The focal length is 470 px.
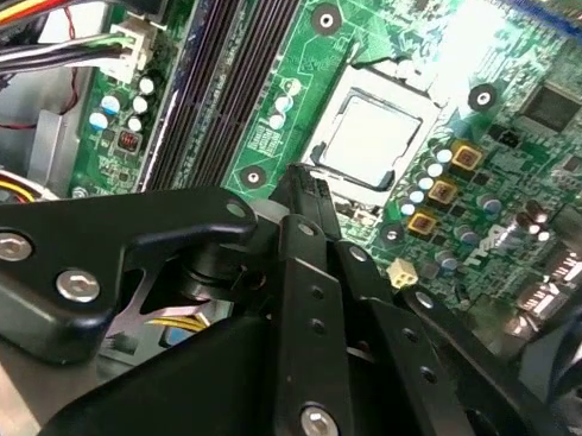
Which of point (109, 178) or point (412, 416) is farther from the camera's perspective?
point (109, 178)

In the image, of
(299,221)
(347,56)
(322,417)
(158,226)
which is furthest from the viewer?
(347,56)

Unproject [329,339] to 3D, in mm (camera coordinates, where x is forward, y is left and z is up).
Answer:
(82, -7, -21)

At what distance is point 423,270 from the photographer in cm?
24.2

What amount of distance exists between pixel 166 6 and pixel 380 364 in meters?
0.150

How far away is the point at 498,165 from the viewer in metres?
0.219

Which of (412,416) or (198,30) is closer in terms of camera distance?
(412,416)

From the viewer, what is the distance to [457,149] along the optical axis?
0.684 feet

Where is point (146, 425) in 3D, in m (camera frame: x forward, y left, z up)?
(0.059, 0.019, -0.027)

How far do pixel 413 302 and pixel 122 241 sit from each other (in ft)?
0.242

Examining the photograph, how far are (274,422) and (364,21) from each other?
168 millimetres

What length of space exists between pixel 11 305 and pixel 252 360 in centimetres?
3.8

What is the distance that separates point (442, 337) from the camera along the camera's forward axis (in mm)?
112

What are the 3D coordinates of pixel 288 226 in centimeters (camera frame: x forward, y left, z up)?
(11.9, 0.1, -0.2)

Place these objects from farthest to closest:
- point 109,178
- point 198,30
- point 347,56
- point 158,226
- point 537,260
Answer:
point 537,260, point 109,178, point 347,56, point 198,30, point 158,226

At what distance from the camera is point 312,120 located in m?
0.208

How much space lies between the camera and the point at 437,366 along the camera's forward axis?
89mm

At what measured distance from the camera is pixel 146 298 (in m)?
0.102

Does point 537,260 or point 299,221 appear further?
point 537,260

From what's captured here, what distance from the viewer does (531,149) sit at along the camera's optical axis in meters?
0.215

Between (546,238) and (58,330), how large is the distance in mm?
221

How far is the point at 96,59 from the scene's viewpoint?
0.160 meters
